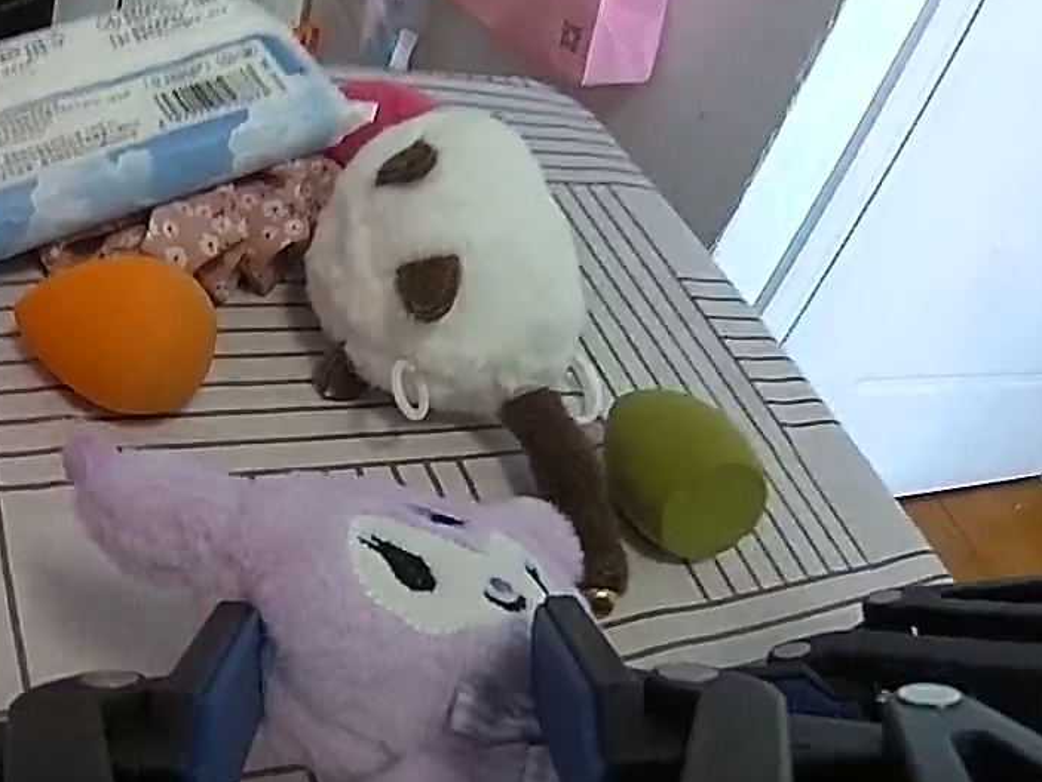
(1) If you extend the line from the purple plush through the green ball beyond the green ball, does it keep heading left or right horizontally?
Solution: Right
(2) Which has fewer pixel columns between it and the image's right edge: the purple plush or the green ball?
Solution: The green ball
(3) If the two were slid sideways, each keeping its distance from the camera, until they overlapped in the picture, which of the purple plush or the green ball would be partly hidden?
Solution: The green ball
